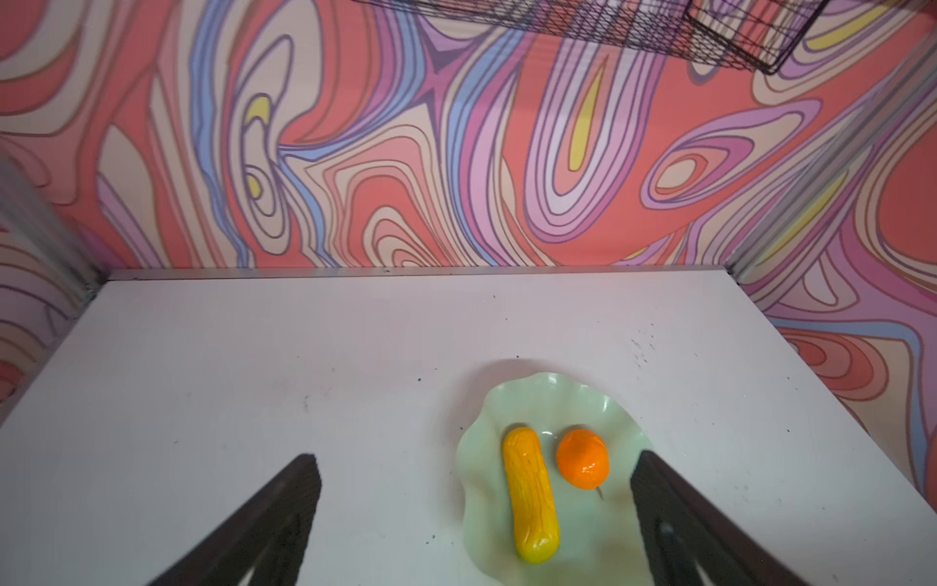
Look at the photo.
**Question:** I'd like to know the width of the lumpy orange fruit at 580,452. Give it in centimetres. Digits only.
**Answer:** 5.8

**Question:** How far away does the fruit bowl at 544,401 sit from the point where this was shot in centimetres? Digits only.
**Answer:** 41.6

